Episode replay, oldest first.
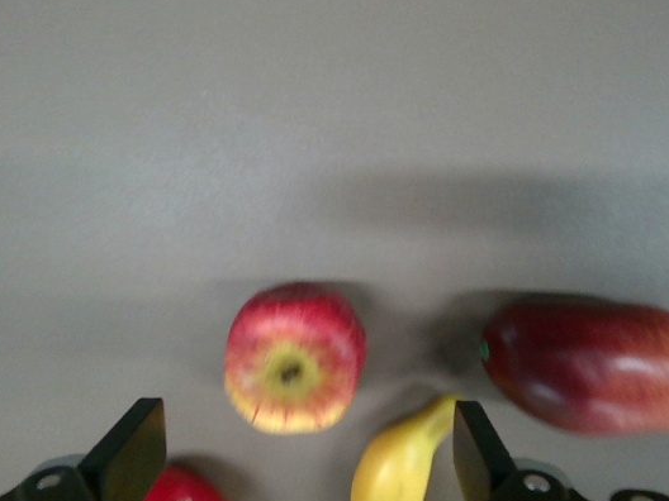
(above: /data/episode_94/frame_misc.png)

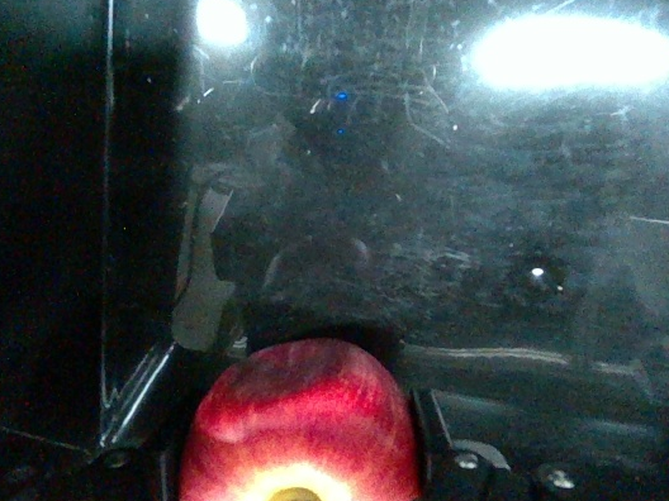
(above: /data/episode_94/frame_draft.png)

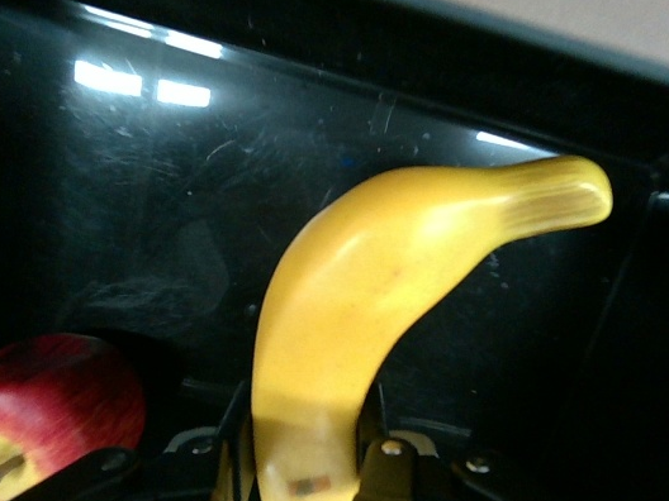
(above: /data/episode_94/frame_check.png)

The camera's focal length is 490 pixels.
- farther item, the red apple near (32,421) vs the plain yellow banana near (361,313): red apple
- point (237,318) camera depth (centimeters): 22.1
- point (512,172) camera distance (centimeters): 11.2
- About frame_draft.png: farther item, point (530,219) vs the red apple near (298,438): point (530,219)
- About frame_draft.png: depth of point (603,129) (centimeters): 15.0
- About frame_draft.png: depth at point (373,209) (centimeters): 16.3
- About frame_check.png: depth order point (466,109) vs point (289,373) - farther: point (466,109)
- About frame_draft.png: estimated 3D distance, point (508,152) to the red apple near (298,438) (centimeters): 10.5
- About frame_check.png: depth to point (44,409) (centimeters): 17.1
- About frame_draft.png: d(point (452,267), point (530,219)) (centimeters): 3.0
